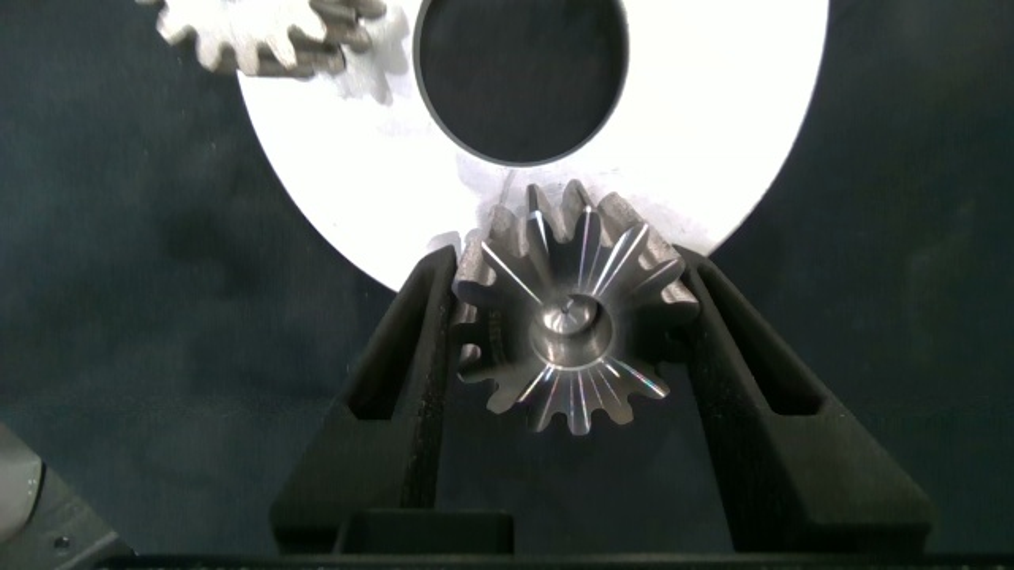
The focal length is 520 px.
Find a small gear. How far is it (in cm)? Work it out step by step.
Position in the image: (575, 298)
Opposite edges: (459, 268), (662, 345)
Size in pixels = √((662 − 459)² + (345 − 268)²) = 217 px
Physical size ≈ 4.4 cm
Depth = focal length × physical size ÷ size in pixels = 520 × 4.4 ÷ 217 = 10.5 cm
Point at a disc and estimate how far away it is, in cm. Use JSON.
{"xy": [392, 189], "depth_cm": 13.2}
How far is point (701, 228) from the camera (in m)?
0.13
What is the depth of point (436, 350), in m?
0.09
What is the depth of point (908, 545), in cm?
6.5
